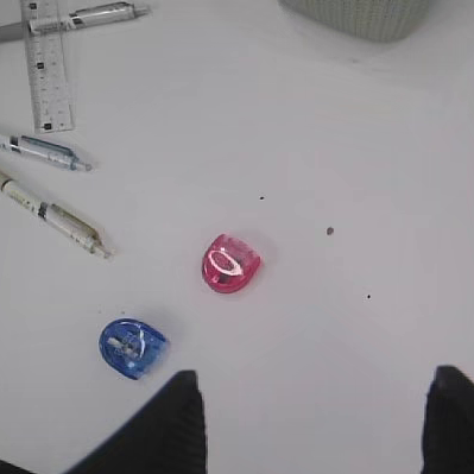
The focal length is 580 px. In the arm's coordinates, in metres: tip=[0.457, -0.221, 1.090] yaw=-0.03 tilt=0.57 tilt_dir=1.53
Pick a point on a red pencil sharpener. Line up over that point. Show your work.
Red pencil sharpener: at (232, 264)
Where the gripper would land: (301, 356)
Gap right in the image: about -0.050 m
Gap up in the image: about 0.066 m
Image right, in the arm's axes = (cos(yaw), sin(yaw)) = (cos(-0.03), sin(-0.03)) = (1.000, -0.030)
Image up, in the arm's axes = (-sin(yaw), cos(yaw)) = (0.030, 1.000)
Move = gap right * image right + gap up * image up = -0.050 * (1.000, -0.030) + 0.066 * (0.030, 1.000) = (-0.048, 0.068) m
Target = tip + move = (0.457, -0.221) + (-0.048, 0.068) = (0.409, -0.153) m
Distance to move = sqrt((-0.048)^2 + 0.068^2) = 0.083 m
Lined up already (within 0.02 m)? 0.083 >= 0.02, so no
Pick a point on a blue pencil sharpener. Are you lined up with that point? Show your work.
Blue pencil sharpener: at (131, 345)
Where the gripper would land: (301, 356)
Gap right in the image: about -0.118 m
Gap up in the image: about 0.009 m
Image right, in the arm's axes = (cos(yaw), sin(yaw)) = (cos(-0.03), sin(-0.03)) = (1.000, -0.030)
Image up, in the arm's axes = (-sin(yaw), cos(yaw)) = (0.030, 1.000)
Move = gap right * image right + gap up * image up = -0.118 * (1.000, -0.030) + 0.009 * (0.030, 1.000) = (-0.118, 0.013) m
Target = tip + move = (0.457, -0.221) + (-0.118, 0.013) = (0.339, -0.208) m
Distance to move = sqrt((-0.118)^2 + 0.013^2) = 0.119 m
Lined up (within 0.02 m)? 0.119 >= 0.02, so no
